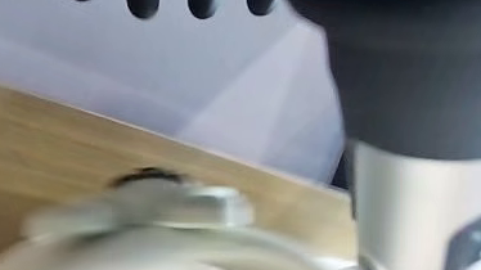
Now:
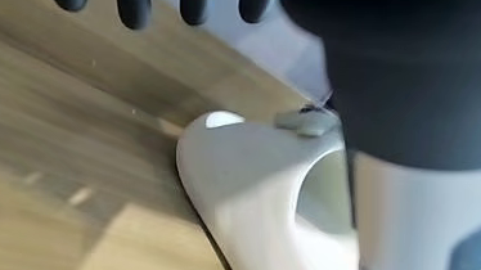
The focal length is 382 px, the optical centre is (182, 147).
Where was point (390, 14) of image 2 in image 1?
on the gripper
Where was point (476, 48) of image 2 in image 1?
on the gripper
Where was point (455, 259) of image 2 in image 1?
on the gripper
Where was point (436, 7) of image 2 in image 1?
on the gripper
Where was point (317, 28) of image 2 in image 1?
on the gripper
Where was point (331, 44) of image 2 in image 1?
on the gripper
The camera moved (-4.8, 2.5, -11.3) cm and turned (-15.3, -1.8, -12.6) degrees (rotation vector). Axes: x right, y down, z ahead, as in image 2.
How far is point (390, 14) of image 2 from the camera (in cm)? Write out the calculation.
Same point in image 1: it moves with the camera, so can't triangulate
Depth by eye ~ 5.2 cm
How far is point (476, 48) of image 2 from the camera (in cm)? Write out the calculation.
Same point in image 1: it moves with the camera, so can't triangulate
Depth by eye ~ 5.0 cm
